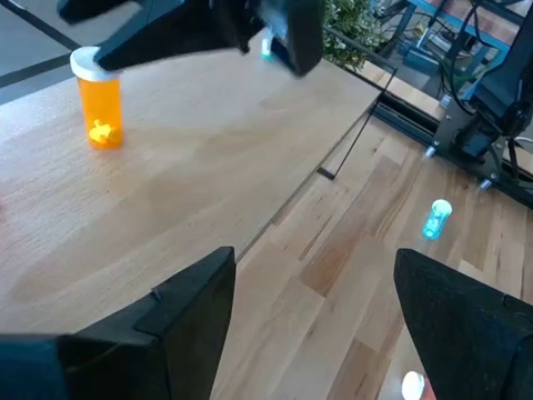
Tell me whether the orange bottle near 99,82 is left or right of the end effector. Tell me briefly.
Looks like left.
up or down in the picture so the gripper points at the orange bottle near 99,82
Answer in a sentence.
Go up.
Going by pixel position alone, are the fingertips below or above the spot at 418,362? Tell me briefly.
In the picture, the fingertips are above the spot at 418,362.
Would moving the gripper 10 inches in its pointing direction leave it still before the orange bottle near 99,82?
no
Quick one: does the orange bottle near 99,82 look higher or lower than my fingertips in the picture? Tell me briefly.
In the picture, the orange bottle near 99,82 appears higher than the fingertips.
